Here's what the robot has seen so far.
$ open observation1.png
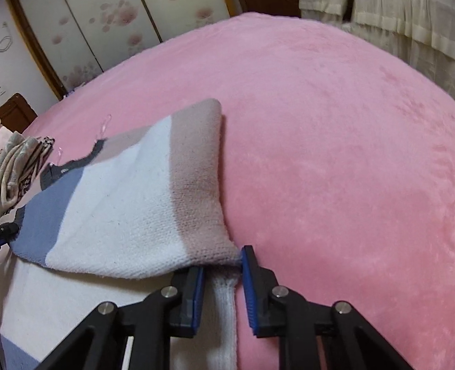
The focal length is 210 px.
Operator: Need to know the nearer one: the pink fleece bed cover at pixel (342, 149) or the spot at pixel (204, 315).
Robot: spot at pixel (204, 315)
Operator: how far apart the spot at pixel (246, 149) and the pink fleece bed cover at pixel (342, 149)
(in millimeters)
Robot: 78
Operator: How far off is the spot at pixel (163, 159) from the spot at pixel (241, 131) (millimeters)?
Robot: 74
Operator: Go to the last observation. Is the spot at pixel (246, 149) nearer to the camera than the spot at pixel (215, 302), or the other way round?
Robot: spot at pixel (215, 302)
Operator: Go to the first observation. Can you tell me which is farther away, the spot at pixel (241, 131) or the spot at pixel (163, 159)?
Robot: spot at pixel (241, 131)
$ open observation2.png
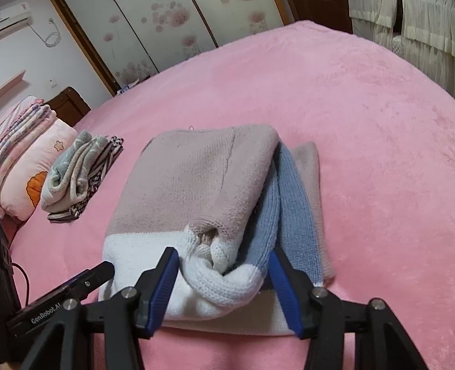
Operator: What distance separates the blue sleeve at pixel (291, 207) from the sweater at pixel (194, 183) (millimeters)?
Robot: 94
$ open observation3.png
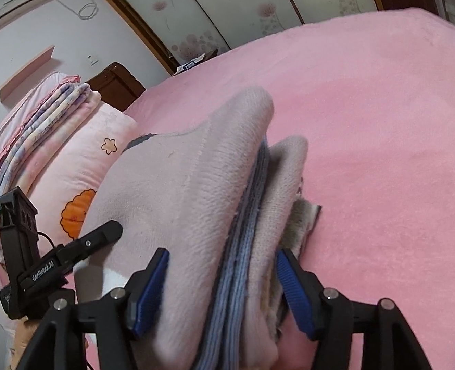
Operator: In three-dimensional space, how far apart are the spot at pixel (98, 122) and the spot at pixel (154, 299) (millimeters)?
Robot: 750
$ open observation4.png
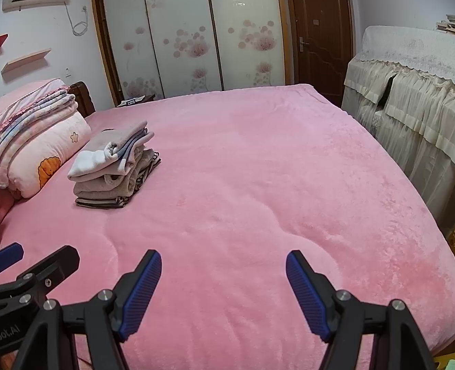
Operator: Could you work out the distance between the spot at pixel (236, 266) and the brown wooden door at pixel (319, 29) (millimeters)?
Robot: 3089
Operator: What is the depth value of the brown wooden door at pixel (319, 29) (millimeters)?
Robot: 2054
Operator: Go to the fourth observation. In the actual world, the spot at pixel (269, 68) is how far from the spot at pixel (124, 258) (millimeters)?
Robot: 2245
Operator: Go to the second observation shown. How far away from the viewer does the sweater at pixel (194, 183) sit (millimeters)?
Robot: 202
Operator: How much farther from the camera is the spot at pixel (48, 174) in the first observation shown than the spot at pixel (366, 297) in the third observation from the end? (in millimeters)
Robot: 144
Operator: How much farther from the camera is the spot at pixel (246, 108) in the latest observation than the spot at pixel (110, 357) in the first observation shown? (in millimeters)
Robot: 1073
